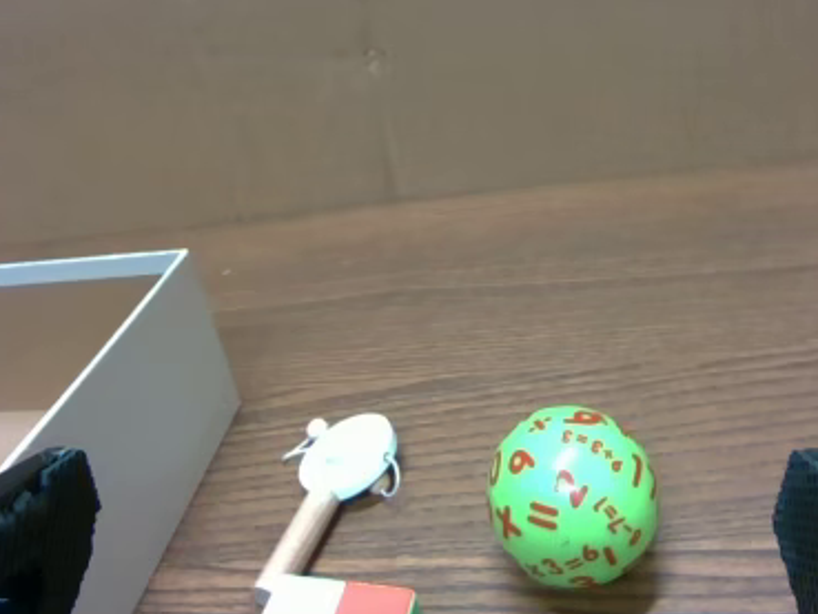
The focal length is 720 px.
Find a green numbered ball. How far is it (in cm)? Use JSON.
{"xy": [573, 484], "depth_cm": 25.3}
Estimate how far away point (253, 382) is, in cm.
43.7
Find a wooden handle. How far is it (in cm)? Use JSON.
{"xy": [311, 519], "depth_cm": 31.7}
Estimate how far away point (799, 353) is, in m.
0.383
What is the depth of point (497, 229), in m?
0.572
